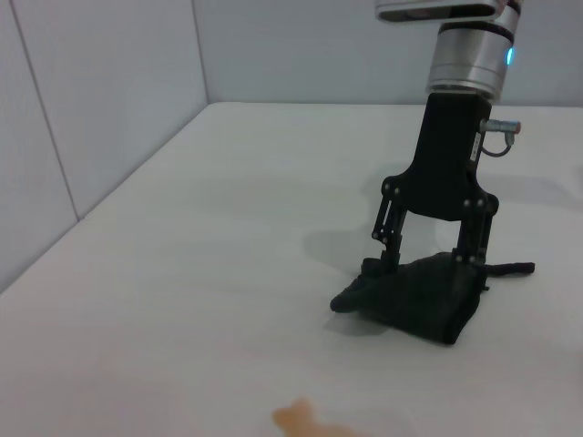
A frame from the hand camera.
depth from camera for the rag seen at x=414, y=295
I need it in mm. Leave out the unit. Answer: 443
Give the depth of the surface at x=340, y=138 relative to the camera. I need it in mm. Leave out the unit. Answer: 773
Guess how far the surface at x=332, y=52 is from the lens. I need it in mm. Leave out the unit. Answer: 831
Tell me which of the surface at x=153, y=248 and the surface at x=338, y=337 is more distant from the lens. Answer: surface at x=153, y=248
I want to know how far the surface at x=516, y=188 is from the camera. I need it in mm. Leave out the unit. Answer: 628
